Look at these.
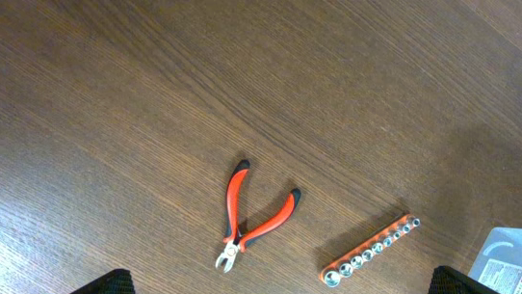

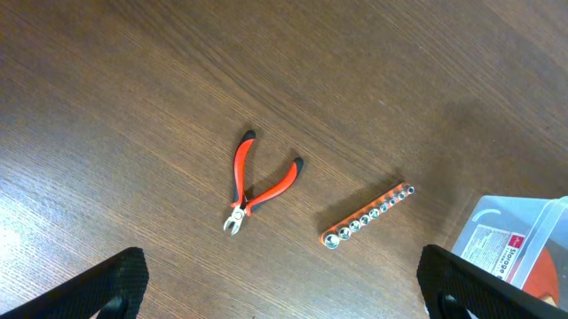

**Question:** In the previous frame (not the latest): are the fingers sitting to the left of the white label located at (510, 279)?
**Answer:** yes

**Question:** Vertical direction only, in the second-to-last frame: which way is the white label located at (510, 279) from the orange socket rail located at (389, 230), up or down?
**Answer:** down

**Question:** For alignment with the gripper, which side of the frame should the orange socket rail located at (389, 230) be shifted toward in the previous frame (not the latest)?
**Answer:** left

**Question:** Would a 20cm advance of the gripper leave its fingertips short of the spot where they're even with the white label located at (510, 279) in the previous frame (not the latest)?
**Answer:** no

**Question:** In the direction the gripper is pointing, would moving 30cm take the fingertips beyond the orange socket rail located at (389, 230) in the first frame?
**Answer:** yes

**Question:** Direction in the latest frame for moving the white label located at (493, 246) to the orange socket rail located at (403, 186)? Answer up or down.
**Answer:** up

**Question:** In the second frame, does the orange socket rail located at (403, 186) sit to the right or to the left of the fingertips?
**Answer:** right

